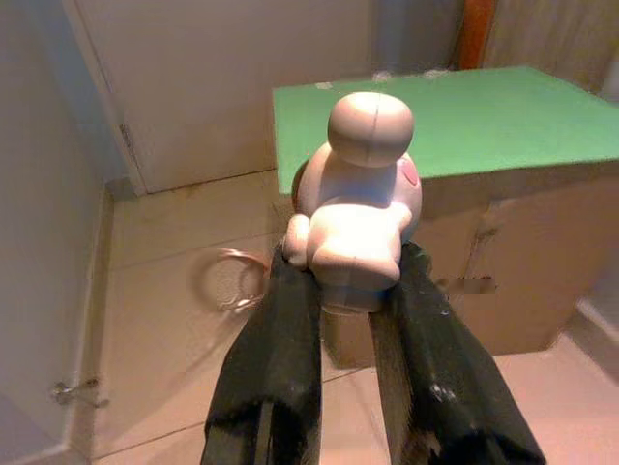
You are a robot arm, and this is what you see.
Input: As seen in the photo, which lies farther from the camera: point <509, 58> or point <583, 371>? Tell me briefly.
Output: It would be point <509, 58>.
Input: Tell me how far into the scene point <597, 288> sits, measured from the camera. [cm] Roughly is fine. Tell me briefly.
Output: 84 centimeters or so.
Input: Looking at this photo, what's the depth of point <585, 79> (cm)? Roughly is fine. Tell me briefly.
Output: Approximately 86 centimeters.
Input: Judging from the image, how far is point <585, 79> from point <597, 288> (cm)? Roughly is fine. Tell me briefly.
Output: Best guess: 45 centimeters.
Input: Is point <70, 50> less than 200 centimeters out from the lens? Reply YES or NO.
Output: YES
